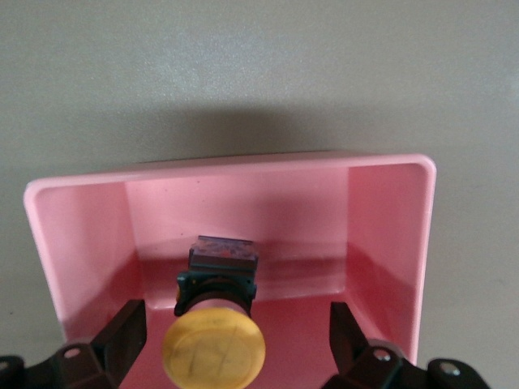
L/R offset to the yellow button	7 mm left
distance camera to the yellow button	112 mm
